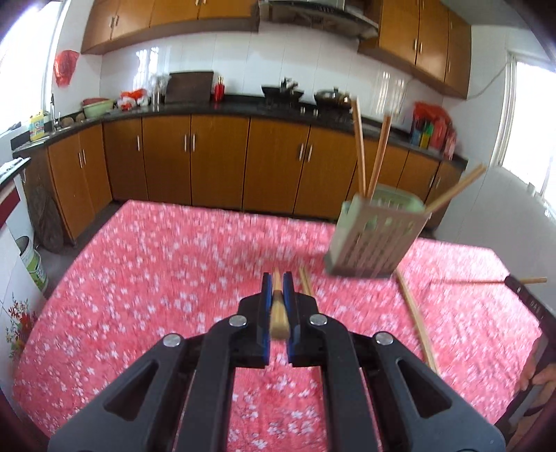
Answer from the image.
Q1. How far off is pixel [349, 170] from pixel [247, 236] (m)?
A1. Approximately 1.239 m

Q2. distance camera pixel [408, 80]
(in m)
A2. Approximately 1.425 m

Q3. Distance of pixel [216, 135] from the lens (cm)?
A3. Approximately 121.9 cm

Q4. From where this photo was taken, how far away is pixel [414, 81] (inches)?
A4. Approximately 56.0 in

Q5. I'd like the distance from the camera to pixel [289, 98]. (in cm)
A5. Approximately 128.7 cm

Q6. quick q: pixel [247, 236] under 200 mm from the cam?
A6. Nope

